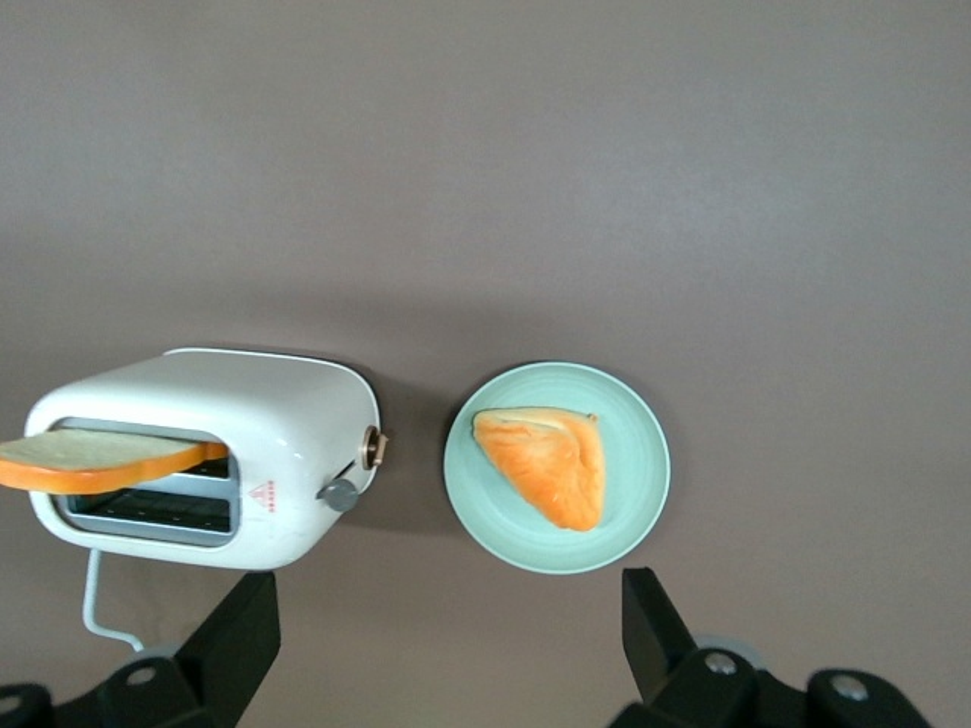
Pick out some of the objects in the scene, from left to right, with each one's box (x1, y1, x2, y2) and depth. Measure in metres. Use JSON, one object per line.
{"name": "bread slice", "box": [0, 429, 228, 494], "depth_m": 0.345}
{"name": "white toaster", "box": [26, 349, 385, 570], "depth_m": 0.408}
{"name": "mint green plate", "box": [445, 362, 671, 575], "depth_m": 0.549}
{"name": "bread slice", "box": [473, 406, 605, 531], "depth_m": 0.493}

